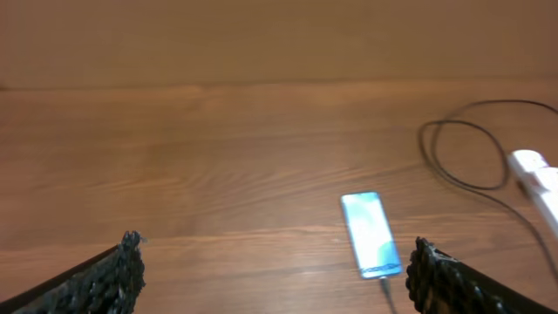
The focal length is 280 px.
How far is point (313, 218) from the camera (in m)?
0.55
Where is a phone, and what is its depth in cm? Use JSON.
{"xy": [375, 249], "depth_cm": 51.9}
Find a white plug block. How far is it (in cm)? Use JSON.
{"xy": [537, 174], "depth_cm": 57.0}
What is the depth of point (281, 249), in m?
0.51
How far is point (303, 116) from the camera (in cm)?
67.4
